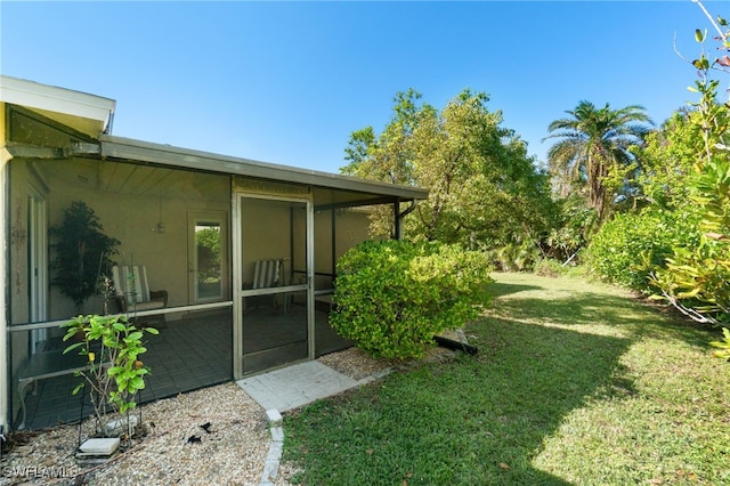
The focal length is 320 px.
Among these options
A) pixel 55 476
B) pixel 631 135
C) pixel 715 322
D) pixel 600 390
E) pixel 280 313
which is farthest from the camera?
pixel 631 135

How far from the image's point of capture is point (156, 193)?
20.9 feet

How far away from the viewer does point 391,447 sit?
2.71 m

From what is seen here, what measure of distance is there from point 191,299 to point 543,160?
65.9 ft

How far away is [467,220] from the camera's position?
25.3ft

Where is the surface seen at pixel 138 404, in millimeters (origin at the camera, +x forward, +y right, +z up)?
(3393, -2427, -1730)

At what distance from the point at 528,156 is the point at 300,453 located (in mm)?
8424

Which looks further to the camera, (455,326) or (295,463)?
(455,326)

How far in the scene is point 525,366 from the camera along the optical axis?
4.51 metres

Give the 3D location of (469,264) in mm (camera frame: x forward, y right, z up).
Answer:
(4520, 1490, -301)

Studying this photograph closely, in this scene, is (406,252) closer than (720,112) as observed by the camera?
No

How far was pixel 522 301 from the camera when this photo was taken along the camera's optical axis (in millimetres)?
9086

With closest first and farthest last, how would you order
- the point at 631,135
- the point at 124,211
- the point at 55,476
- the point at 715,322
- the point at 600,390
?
1. the point at 55,476
2. the point at 715,322
3. the point at 600,390
4. the point at 124,211
5. the point at 631,135

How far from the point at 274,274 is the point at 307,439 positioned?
2449 millimetres

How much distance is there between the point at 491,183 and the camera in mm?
7402

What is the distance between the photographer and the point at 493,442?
280cm

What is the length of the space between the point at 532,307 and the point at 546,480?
674 cm

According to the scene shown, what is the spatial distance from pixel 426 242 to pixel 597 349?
3.32m

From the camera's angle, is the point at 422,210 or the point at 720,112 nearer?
the point at 720,112

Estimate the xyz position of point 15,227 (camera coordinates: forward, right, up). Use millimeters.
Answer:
(3031, -3348, 147)

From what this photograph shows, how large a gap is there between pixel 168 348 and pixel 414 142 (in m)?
6.84

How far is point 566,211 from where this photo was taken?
16141 millimetres

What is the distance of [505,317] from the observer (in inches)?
291
